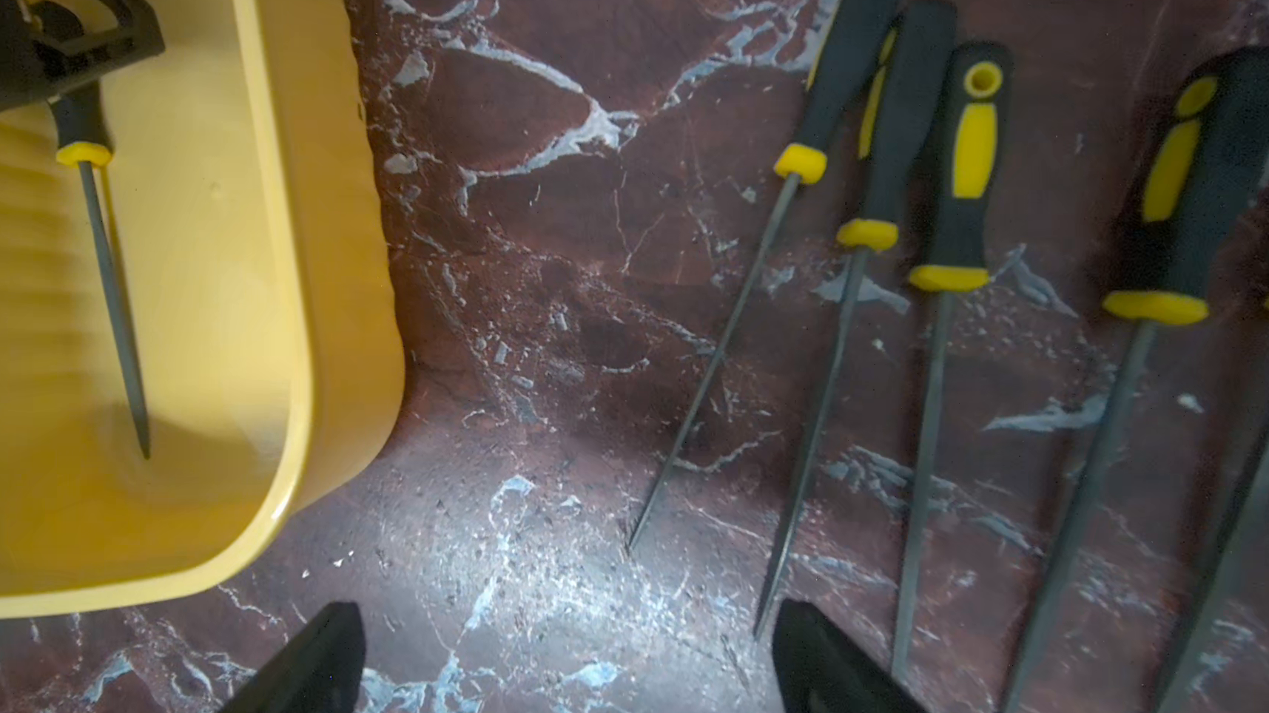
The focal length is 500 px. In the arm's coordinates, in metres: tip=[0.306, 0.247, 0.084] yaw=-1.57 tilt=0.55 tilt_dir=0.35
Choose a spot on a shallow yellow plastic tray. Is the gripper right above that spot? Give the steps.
Shallow yellow plastic tray: pixel (23, 514)
Spot straight below the gripper: (614, 519)
Error right in the picture ≈ -0.202 m
Error up in the picture ≈ -0.002 m
Picture right, in the arm's axes = (cos(yaw), sin(yaw)) = (cos(-1.57), sin(-1.57)) = (0.001, -1.000)
Picture up, in the arm's axes = (-sin(yaw), cos(yaw)) = (1.000, 0.001)
Move = error right × picture right + error up × picture up = -0.202 × (0.001, -1.000) + (-0.002) × (1.000, 0.001) = (-0.002, 0.202) m
New position = tip + move = (0.306, 0.247) + (-0.002, 0.202) = (0.304, 0.449) m
Distance to move = √((-0.002)² + 0.202²) = 0.202 m
Lined up (within 0.02 m)? 0.202 ≥ 0.02, so no
